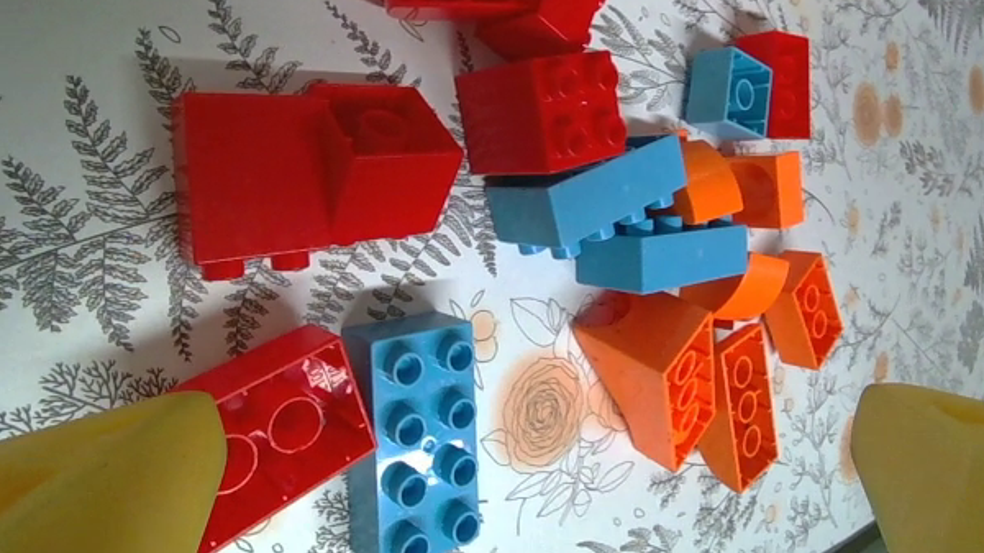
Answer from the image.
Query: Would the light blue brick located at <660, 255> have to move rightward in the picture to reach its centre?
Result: no
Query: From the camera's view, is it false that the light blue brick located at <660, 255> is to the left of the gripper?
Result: yes
